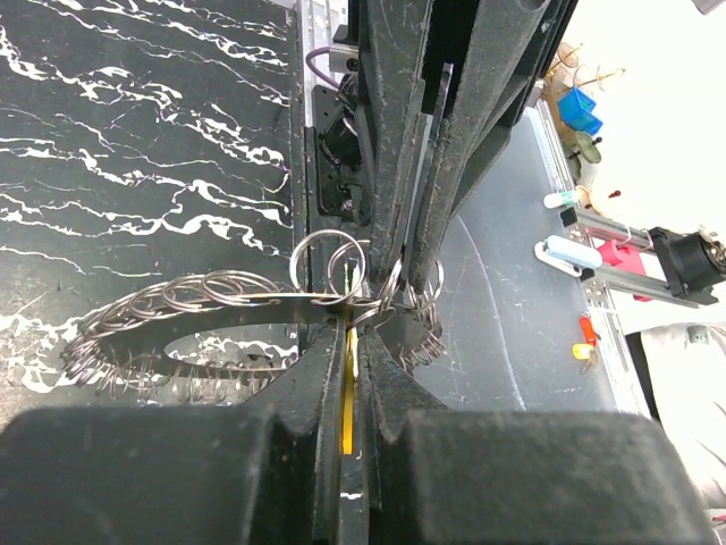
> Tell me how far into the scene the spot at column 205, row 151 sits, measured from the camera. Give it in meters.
0.470 m, roughly.
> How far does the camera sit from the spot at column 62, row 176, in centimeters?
38.4 cm.
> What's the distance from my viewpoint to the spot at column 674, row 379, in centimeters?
The camera is 85.4 cm from the spot at column 674, row 379.
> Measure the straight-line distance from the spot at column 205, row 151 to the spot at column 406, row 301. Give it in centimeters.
40.3 cm or so.
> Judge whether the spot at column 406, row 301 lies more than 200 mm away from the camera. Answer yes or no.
no
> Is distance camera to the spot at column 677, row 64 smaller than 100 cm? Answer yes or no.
no
